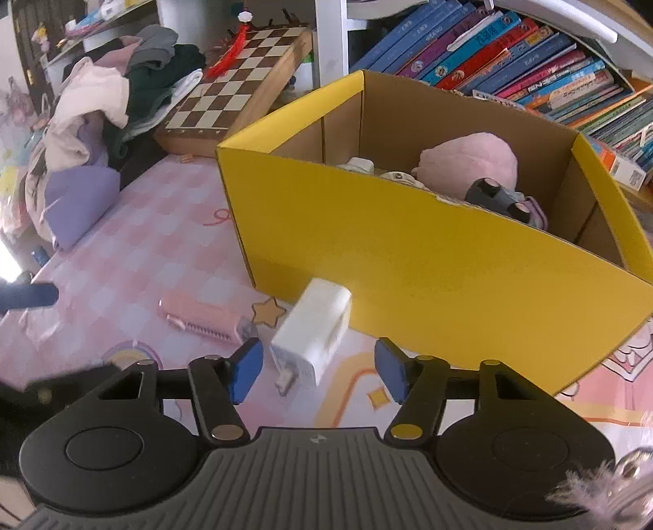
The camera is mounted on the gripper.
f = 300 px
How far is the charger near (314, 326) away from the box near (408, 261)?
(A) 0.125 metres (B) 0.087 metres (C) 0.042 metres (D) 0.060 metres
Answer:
(D)
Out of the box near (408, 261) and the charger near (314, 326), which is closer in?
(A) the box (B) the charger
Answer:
(A)
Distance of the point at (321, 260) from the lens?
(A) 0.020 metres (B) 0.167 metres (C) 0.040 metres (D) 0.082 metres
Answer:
(B)
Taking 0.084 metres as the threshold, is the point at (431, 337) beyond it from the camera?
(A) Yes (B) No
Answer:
(A)
